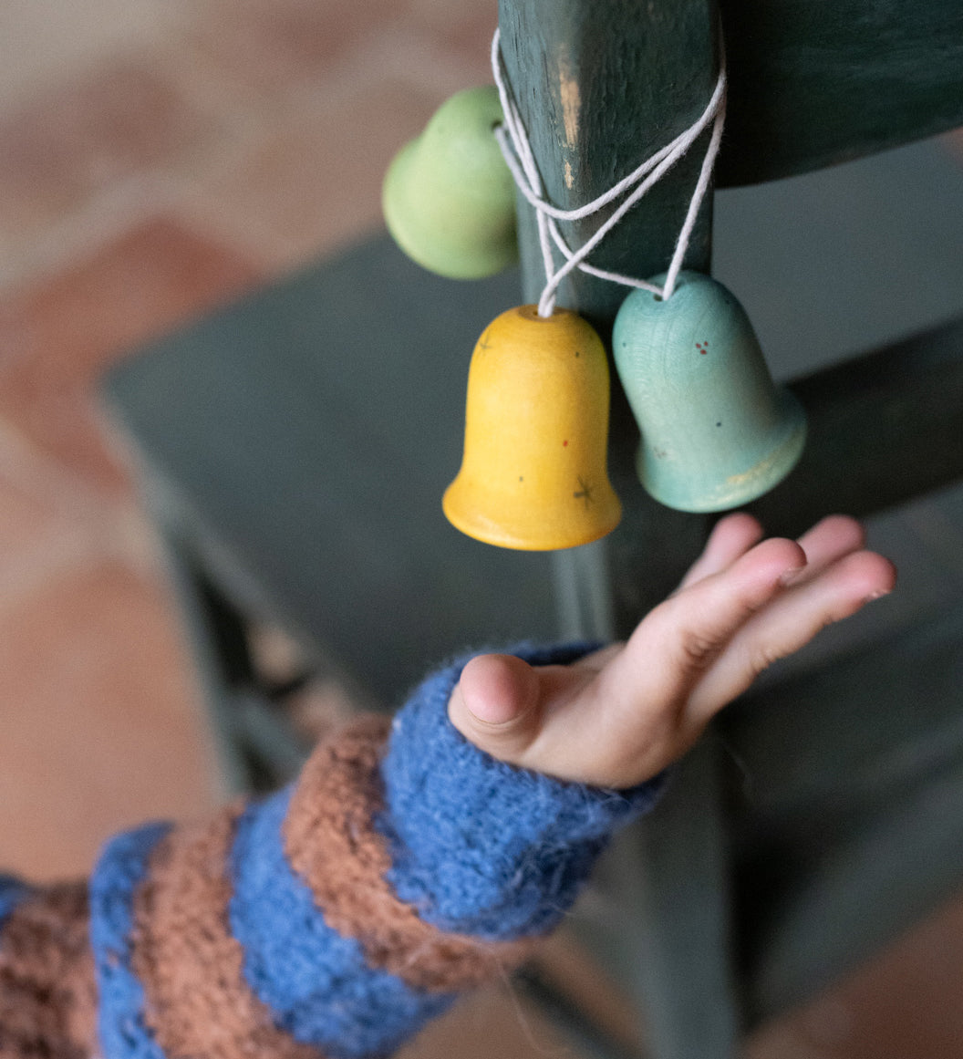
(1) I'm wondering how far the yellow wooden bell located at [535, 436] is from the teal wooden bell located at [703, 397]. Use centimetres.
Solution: about 4.0 cm
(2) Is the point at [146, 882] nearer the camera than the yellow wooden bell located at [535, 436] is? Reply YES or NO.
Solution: NO
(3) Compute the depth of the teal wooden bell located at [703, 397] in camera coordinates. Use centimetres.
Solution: about 43.0 cm
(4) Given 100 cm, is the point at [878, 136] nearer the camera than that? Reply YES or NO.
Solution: YES
